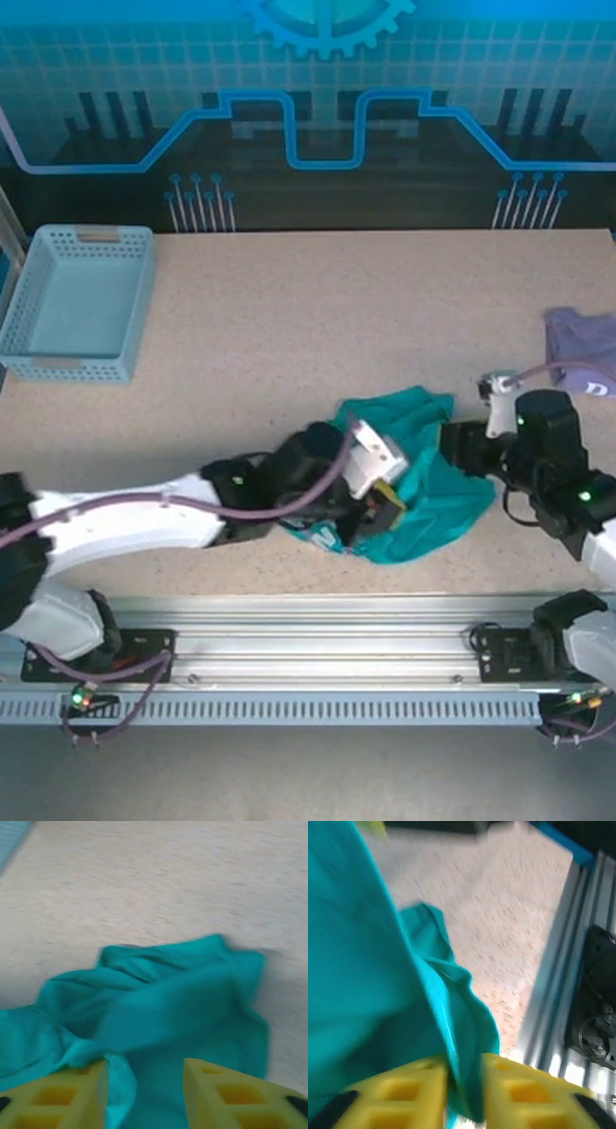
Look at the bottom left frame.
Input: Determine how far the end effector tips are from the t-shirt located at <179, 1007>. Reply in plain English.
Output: Looks like 0.137 metres.
